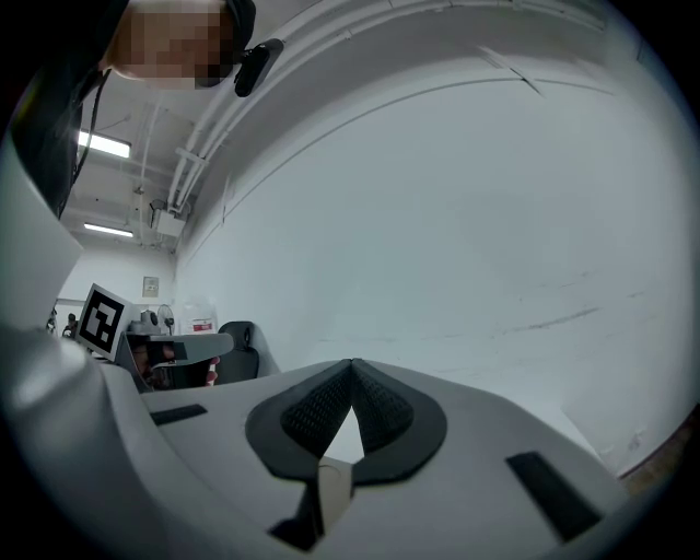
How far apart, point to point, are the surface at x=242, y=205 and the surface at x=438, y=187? About 143.9 cm apart.
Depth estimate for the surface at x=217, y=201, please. It's about 161.9 cm away.
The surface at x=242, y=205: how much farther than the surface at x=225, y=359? My estimate is 32.5 cm.
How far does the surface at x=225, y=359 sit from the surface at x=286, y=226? Roughly 92.5 cm.
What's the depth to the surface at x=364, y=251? Roughly 60.1 cm from the viewpoint.
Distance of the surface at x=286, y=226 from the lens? Roughly 83.8 cm.
